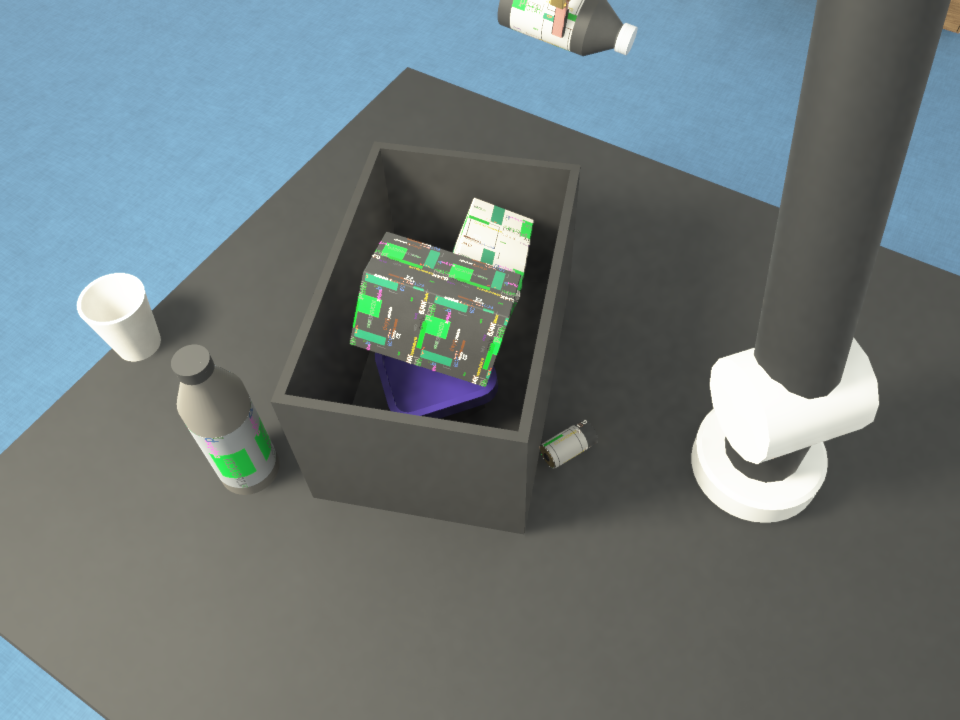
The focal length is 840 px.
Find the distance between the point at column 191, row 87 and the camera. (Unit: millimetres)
2265 millimetres
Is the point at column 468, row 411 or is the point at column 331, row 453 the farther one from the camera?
the point at column 468, row 411
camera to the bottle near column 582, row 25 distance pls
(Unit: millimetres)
876 millimetres
